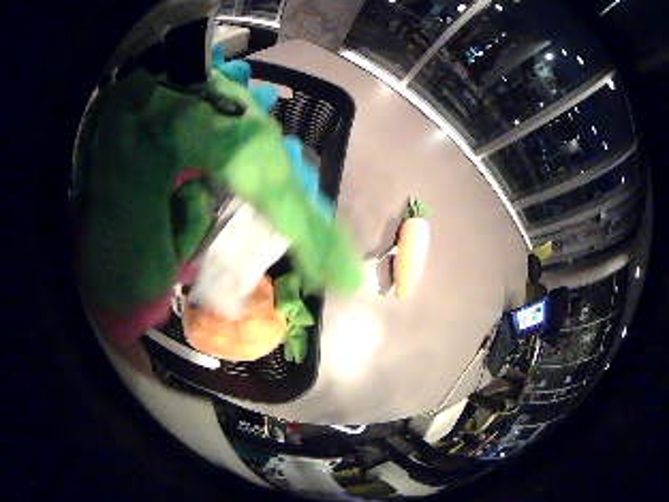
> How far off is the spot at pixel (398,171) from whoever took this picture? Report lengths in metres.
0.329 metres
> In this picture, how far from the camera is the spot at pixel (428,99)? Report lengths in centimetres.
102.6 centimetres
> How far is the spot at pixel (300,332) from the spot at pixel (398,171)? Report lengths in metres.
0.367 metres
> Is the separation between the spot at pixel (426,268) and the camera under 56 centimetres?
yes
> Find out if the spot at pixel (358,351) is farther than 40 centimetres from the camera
no
